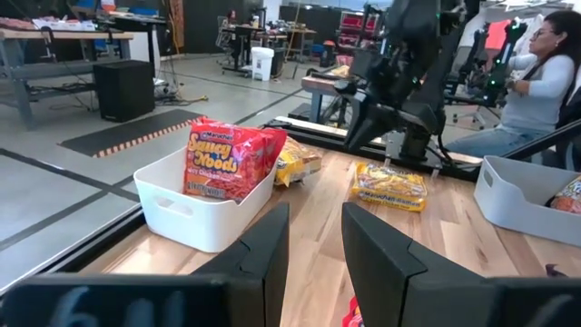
Which way in the image would the red-orange packet at [232, 151] need to slide to cover the yellow Maruchan packet at [392, 187], right or left? Return JSON.
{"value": "right"}
Between saying the yellow Maruchan packet at [392, 187] is on the photo's right and saying it is on the photo's left, which is accurate, the first or the second? Return JSON.
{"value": "the first"}
